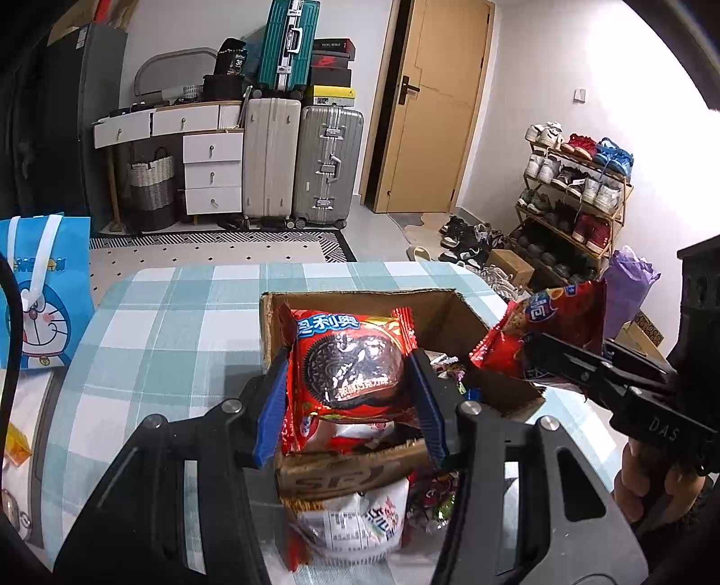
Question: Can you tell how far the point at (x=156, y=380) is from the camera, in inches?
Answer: About 9.3 in.

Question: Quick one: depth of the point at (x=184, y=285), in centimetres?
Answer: Estimated at 37.6 cm.

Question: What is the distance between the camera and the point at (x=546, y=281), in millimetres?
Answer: Its depth is about 1429 mm.

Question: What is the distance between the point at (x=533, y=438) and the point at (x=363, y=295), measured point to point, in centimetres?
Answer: Best guess: 19.8 cm.

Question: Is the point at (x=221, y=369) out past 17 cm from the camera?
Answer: yes

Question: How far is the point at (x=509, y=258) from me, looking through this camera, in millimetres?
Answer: Roughly 1465 mm from the viewpoint.

